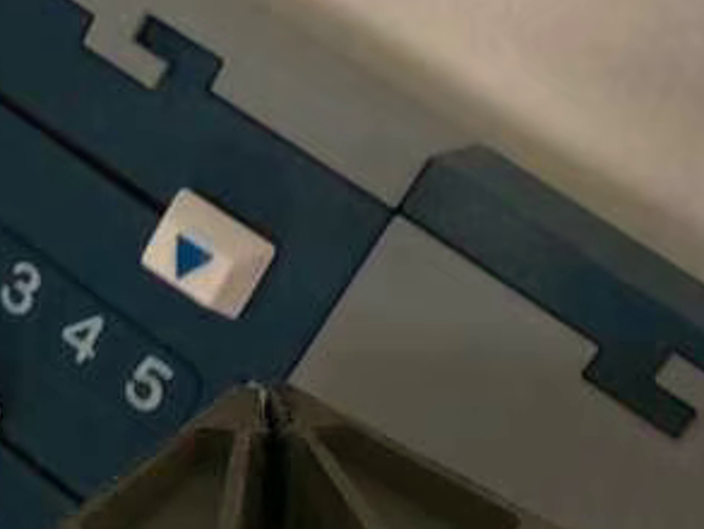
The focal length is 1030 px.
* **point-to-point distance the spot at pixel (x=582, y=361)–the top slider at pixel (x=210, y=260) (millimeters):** 58
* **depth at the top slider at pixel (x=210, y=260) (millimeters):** 157
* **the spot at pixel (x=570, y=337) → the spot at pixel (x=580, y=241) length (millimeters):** 16
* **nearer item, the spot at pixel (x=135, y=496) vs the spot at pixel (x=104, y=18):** spot at pixel (x=135, y=496)
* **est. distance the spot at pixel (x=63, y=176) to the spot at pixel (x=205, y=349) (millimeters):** 40
